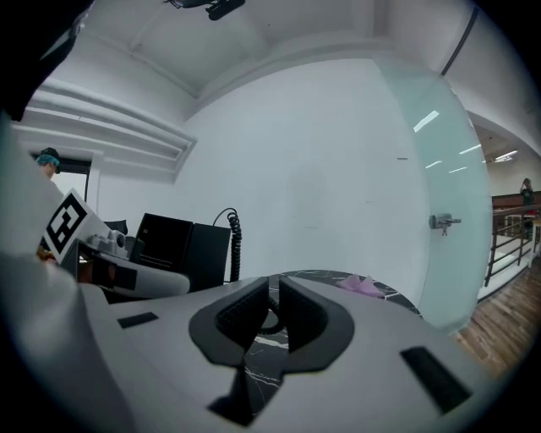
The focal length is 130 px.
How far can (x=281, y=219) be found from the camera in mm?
885

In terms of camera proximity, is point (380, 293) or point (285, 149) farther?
point (285, 149)

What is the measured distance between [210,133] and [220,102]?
1.304 ft

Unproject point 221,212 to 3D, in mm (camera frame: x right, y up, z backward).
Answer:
(-460, 28, -1089)

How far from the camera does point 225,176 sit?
106.2 centimetres

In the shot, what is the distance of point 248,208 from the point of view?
98.0cm

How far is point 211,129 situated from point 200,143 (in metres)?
0.20

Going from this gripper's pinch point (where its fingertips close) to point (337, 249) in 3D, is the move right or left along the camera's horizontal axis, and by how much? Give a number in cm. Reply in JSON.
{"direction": "right", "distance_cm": 41.8}

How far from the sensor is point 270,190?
905 millimetres

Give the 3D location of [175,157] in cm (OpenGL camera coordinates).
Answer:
(-130.5, 78.0, -138.3)

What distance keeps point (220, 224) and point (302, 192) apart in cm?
76.6

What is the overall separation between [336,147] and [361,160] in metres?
0.18

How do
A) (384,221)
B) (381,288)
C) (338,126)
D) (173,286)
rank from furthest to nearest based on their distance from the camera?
(338,126), (384,221), (381,288), (173,286)

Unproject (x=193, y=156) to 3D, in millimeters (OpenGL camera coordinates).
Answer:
(-910, 674, -1247)

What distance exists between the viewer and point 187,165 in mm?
1293

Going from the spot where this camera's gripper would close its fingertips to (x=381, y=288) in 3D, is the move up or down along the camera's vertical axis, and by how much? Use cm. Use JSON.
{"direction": "down", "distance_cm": 29.3}

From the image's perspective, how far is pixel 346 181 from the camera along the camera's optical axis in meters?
0.71

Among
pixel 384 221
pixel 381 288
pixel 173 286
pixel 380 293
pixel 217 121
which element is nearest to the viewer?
pixel 173 286

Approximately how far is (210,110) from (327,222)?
1.69m

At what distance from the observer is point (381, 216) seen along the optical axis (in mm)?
635

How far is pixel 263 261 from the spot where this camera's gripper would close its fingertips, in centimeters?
89.5

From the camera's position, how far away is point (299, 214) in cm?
83.4

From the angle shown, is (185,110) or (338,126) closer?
(338,126)

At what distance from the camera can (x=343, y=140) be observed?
0.70 metres

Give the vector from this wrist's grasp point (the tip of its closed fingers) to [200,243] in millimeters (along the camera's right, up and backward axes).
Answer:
(-76, 22, -27)

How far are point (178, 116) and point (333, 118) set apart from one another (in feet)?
6.48
